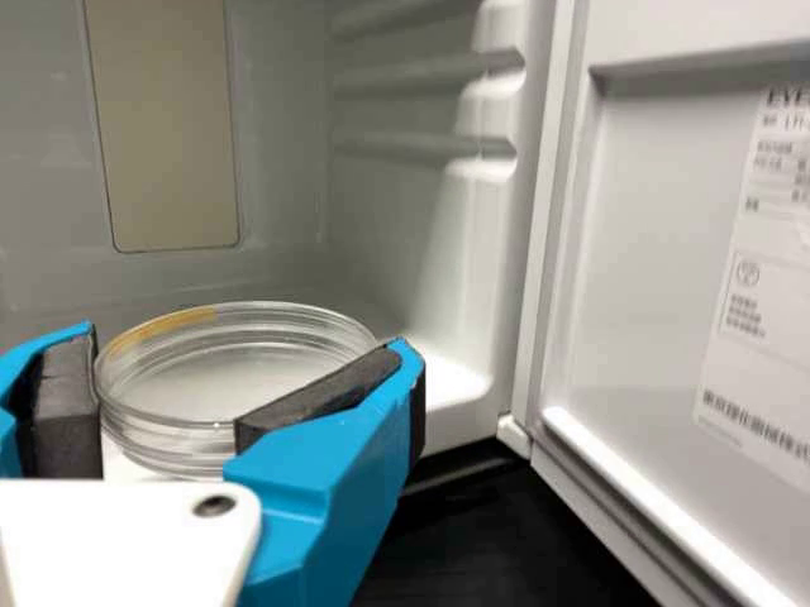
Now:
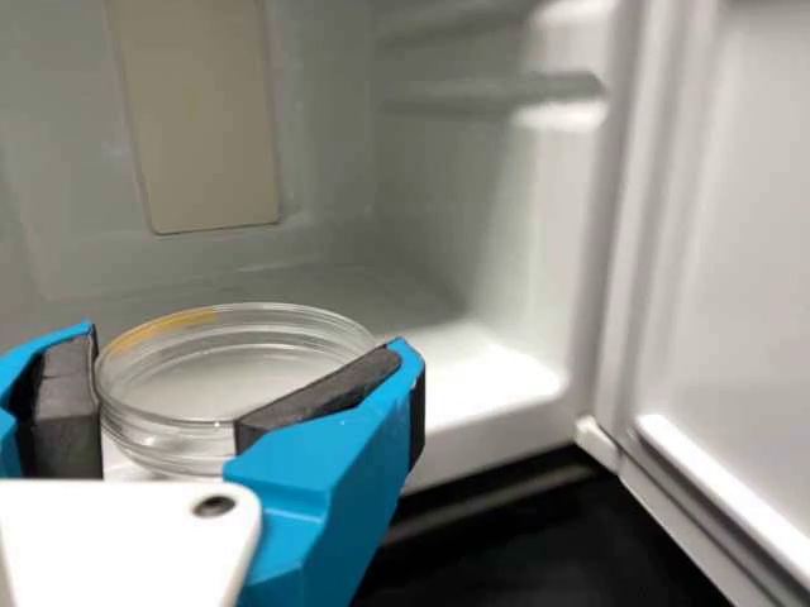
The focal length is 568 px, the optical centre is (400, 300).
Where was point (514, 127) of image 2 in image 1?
[448, 176]
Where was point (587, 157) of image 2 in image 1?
[504, 204]
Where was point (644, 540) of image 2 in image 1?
[551, 515]
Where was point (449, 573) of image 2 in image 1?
[392, 545]
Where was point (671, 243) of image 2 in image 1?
[564, 274]
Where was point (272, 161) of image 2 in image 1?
[232, 190]
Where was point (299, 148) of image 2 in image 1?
[257, 180]
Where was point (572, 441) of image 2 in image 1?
[494, 436]
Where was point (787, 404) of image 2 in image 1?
[640, 392]
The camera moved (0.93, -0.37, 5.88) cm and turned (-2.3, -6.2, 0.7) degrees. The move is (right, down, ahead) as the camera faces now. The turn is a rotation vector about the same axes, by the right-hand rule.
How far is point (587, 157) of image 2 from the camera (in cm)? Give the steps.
Same point in image 1: (504, 204)
Lens distortion: small
Without the rotation = (504, 204) rotated by (2.3, 6.2, -0.7) degrees = (569, 176)
Shift in y = 176 - 157 = 19 px
Pixels from centre = 176 - 300 = -124 px
Depth = (focal length × move down - pixels from centre × move ahead) / shift = (568 × (-0.37) - (-124) × 5.88) / 19 = (-210.16 - (-729.12)) / 19 = 518.96 / 19 = 27.3 cm
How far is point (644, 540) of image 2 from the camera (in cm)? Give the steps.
Same point in image 1: (551, 515)
Lens distortion: small
Without the rotation = (551, 515) rotated by (2.3, 6.2, -0.7) degrees = (619, 494)
Shift in y = 494 - 540 = -46 px
Pixels from centre = 494 - 300 = 194 px
Depth = (focal length × move down - pixels from centre × move ahead) / shift = (568 × (-0.37) - 194 × 5.88) / (-46) = (-210.16 - 1140.72) / (-46) = -1350.88 / (-46) = 29.4 cm
